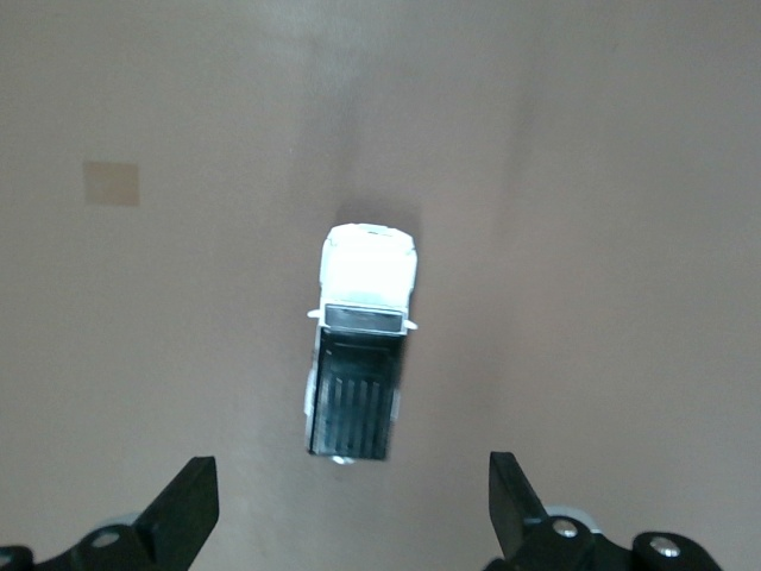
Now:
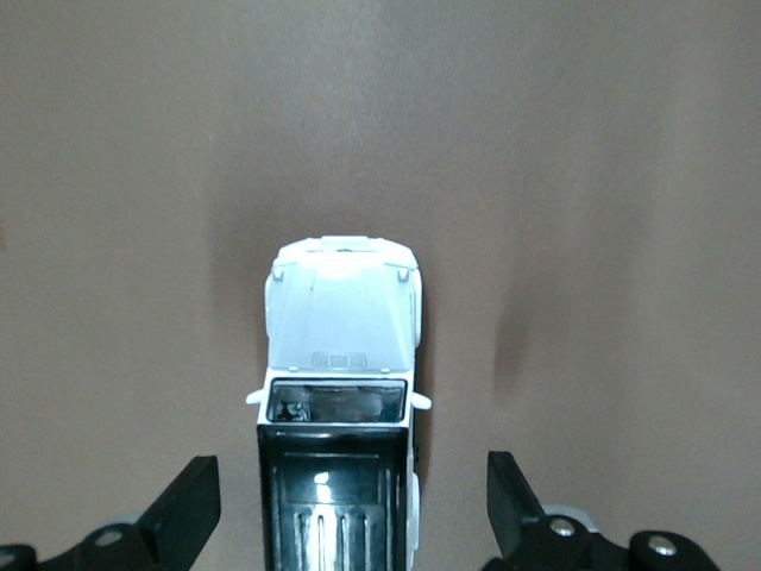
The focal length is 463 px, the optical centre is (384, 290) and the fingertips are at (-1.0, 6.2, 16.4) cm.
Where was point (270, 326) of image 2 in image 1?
[323, 275]
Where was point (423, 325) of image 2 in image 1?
[416, 282]
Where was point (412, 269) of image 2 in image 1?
[411, 248]
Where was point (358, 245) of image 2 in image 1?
[381, 231]
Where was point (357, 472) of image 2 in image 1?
[374, 354]
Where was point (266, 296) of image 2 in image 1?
[323, 256]
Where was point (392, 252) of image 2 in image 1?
[401, 237]
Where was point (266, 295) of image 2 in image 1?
[323, 255]
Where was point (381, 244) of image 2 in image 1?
[394, 231]
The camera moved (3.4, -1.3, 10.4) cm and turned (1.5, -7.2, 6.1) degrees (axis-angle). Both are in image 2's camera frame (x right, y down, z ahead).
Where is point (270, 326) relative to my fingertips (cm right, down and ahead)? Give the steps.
Match in image 1: (323, 275)
Lens distortion: small
Corrected for the turn = (323, 275) rotated by (-1.5, 7.2, -6.1) degrees = (381, 291)
Parallax in x = 381 - 270 = 111 px
Pixels from centre = 381 - 384 = -3 px
Depth = (focal length * move right - pixels from centre * move ahead) / parallax = (463 * 3.4 - (-3) * 10.4) / 111 = (1574.2 - (-31.2)) / 111 = 1605.4 / 111 = 14.5 cm
Right of the camera = (x - centre x) * depth / focal length = (270 - 384) * 14.5 / 463 = -3.6 cm
Down from the camera = (y - centre y) * depth / focal length = (326 - 290) * 14.5 / 463 = 1.1 cm
Offset = (right, down, depth) - fingertips = (-3.6, 1.1, 14.5) - (-1.0, 6.2, 16.4) = (-2.6, -5.1, -1.9) cm
If I closed now, would that point be between the fingertips? no
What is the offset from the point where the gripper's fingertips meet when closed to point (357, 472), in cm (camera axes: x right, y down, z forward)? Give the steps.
Match in image 1: (374, 354)
Lens distortion: small
Corrected for the turn = (374, 354) rotated by (-1.5, 7.2, -6.1) degrees = (440, 364)
Parallax in y = 364 - 472 = -108 px
Pixels from centre = 364 - 290 = 74 px
Depth = (focal length * move down - pixels from centre * move ahead) / parallax = (463 * (-1.3) - 74 * 10.4) / (-108) = (-601.9 - 769.6) / (-108) = -1371.5 / (-108) = 12.7 cm
Right of the camera = (x - centre x) * depth / focal length = (357 - 384) * 12.7 / 463 = -0.7 cm
Down from the camera = (y - centre y) * depth / focal length = (472 - 290) * 12.7 / 463 = 5.0 cm
Offset = (right, down, depth) - fingertips = (-0.7, 5.0, 12.7) - (-1.0, 6.2, 16.4) = (0.3, -1.2, -3.7) cm
If I closed now, would that point be between the fingertips? maybe
